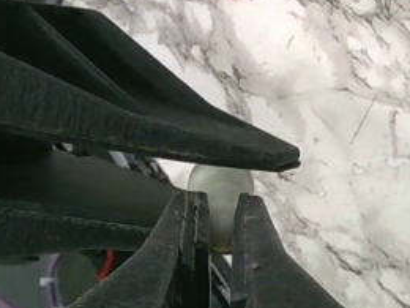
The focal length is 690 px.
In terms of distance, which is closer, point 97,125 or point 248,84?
point 97,125

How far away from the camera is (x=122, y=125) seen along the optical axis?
0.15m

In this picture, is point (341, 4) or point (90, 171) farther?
point (341, 4)

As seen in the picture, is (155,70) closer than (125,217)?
No

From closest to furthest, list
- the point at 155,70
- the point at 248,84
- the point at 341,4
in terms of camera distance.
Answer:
the point at 155,70, the point at 341,4, the point at 248,84

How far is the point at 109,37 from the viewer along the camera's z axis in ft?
0.62

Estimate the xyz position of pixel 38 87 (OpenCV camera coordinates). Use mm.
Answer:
(-34, -14, 144)

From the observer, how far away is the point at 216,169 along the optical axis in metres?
0.16

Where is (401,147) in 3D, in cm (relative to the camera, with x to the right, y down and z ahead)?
(10.8, -0.4, 37.0)

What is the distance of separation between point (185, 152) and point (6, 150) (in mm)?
60

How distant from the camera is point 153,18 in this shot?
57.1 cm

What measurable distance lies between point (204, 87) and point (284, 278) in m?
0.42

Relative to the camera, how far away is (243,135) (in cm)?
15.8

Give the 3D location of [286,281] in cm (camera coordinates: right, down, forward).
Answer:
(1.1, 1.8, 9.5)

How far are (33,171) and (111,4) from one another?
0.47 metres

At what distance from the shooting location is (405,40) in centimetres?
37.4

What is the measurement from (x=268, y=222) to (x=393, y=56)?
0.917ft

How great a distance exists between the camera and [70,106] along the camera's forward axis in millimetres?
146

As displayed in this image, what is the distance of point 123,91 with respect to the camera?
178 mm

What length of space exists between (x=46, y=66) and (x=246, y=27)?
1.057 feet

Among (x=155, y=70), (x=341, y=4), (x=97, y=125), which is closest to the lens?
(x=97, y=125)

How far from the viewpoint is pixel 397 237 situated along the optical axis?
0.36 m
